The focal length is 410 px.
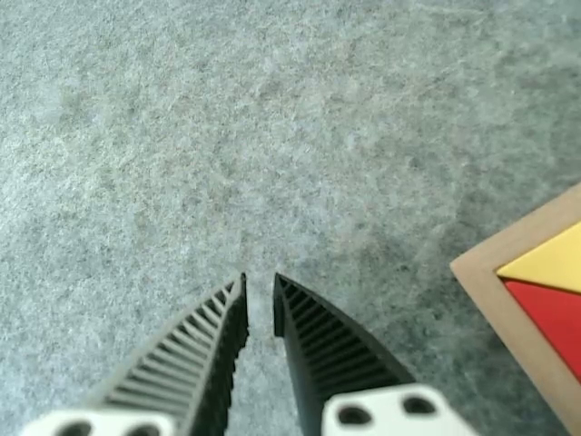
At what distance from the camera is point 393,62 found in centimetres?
16.5

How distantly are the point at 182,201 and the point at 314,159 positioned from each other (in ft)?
0.197

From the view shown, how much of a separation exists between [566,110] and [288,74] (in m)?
0.105

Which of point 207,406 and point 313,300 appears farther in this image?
point 313,300

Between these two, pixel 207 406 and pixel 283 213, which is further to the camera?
pixel 283 213

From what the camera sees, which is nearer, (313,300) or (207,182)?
(313,300)

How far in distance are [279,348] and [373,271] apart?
46 millimetres

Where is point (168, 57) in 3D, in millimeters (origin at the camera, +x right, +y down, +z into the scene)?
(-54, -74, 194)

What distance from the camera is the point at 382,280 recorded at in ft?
0.493

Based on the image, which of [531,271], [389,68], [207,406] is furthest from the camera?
[389,68]

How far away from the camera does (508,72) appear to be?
0.497ft

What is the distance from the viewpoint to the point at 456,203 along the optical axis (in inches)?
5.86

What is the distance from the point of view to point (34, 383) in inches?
7.13

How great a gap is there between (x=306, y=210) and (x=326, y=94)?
0.049 m

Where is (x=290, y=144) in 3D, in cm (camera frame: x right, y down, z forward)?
(0.3, -3.0, 17.1)

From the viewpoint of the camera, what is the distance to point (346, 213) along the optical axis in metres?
0.159

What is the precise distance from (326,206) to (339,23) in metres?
0.078

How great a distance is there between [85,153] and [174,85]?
0.053 metres

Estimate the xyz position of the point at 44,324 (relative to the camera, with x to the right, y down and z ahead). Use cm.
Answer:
(-10.5, 4.8, 18.2)

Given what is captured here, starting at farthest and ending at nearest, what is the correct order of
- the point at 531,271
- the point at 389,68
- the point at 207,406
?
the point at 389,68, the point at 531,271, the point at 207,406

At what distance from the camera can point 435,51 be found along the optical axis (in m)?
0.161

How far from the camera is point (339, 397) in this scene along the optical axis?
3.01 inches

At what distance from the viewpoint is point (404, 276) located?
0.148 m
